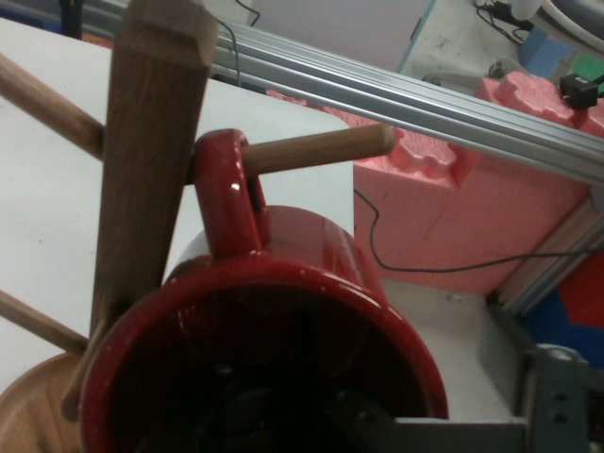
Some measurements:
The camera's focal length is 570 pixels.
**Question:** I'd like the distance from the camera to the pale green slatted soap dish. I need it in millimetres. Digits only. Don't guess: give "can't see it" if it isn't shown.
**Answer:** can't see it

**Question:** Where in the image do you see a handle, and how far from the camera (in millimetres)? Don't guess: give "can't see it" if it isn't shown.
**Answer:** x=226, y=190, 154 millimeters

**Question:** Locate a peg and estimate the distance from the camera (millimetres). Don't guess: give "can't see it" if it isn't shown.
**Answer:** x=322, y=149, 157 millimeters

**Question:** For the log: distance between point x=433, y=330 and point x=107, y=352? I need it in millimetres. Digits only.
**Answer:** 1214

